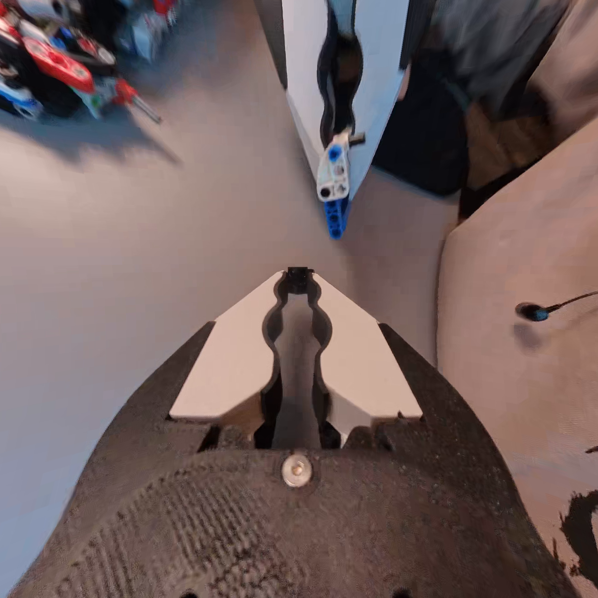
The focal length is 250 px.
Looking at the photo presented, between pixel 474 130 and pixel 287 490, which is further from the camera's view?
pixel 474 130

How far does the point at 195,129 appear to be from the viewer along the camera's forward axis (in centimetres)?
16.5

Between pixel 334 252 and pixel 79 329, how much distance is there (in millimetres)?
165

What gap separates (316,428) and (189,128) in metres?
0.215

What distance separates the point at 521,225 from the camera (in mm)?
205

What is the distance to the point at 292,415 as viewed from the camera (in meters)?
0.163

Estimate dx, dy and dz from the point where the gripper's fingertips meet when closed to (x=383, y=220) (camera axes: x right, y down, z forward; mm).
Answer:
(77, -57, 77)

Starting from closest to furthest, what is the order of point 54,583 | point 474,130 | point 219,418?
1. point 54,583
2. point 219,418
3. point 474,130

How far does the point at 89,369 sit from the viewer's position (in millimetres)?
123

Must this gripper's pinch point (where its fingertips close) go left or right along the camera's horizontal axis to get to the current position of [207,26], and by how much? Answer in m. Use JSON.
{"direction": "left", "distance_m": 0.066}

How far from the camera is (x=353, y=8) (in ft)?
0.403

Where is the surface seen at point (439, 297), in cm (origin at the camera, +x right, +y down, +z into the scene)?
(13.2, -0.2, 23.5)

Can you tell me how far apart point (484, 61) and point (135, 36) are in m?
0.337

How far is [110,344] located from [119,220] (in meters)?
0.068

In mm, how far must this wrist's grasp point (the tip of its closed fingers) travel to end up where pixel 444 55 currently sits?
314

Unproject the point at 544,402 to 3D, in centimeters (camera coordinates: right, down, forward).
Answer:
(15.4, 6.5, 15.7)

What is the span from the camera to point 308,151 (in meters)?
0.158

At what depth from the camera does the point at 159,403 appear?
2.63 inches

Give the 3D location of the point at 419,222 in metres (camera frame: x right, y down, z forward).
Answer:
(0.120, -0.076, 0.250)

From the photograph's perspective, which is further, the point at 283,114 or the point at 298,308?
the point at 283,114

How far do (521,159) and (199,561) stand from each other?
1.473ft

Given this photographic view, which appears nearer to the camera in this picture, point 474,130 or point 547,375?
point 547,375

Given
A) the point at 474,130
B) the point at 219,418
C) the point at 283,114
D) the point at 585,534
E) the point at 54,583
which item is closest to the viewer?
the point at 54,583

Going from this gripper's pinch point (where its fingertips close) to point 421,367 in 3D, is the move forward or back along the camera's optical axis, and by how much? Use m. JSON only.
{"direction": "back", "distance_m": 0.075}

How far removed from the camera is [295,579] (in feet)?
0.124

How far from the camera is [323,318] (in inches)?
3.93

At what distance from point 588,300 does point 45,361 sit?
306 mm
